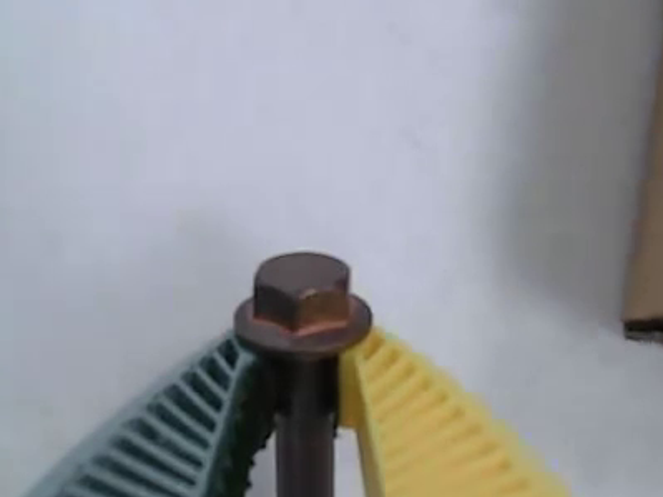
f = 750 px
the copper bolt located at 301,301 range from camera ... 11.0 centimeters.
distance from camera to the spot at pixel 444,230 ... 16.7 centimeters.
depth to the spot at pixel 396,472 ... 9.3 centimeters.
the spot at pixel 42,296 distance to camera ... 17.6 centimeters.
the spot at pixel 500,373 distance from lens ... 15.9 centimeters.
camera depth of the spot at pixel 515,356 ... 15.9 centimeters.
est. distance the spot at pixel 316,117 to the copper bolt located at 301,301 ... 7.7 centimeters.
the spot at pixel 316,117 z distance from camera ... 17.6 centimeters.
